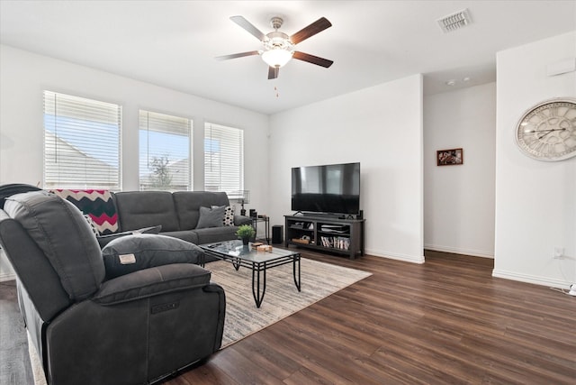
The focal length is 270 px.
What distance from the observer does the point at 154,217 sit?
412 centimetres

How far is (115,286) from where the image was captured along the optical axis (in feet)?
4.35

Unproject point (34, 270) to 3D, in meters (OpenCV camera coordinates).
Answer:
(-1.08, 0.34, 1.17)

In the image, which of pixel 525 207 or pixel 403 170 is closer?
pixel 525 207

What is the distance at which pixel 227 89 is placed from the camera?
471 cm

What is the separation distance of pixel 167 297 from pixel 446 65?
4.31m

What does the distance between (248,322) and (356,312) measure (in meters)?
0.96

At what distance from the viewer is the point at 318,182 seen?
5.01 metres

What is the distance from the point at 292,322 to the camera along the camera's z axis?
227 centimetres

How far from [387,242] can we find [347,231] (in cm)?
67

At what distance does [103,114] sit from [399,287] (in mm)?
4670

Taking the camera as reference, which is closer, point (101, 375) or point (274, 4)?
point (101, 375)

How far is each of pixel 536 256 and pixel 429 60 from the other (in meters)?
2.72

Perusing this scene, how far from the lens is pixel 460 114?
4.67 m

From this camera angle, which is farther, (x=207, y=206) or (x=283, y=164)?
(x=283, y=164)

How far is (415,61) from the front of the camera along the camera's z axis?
368 cm

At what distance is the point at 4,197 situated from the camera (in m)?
1.62

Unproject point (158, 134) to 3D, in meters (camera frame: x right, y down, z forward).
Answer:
(-2.18, -0.97, 4.63)

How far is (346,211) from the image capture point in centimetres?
462

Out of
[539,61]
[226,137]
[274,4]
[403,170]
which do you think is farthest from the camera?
[226,137]

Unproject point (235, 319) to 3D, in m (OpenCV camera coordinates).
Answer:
(-0.44, 1.06, 2.30)

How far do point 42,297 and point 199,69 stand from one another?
352cm

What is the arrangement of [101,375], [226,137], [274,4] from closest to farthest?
[101,375], [274,4], [226,137]
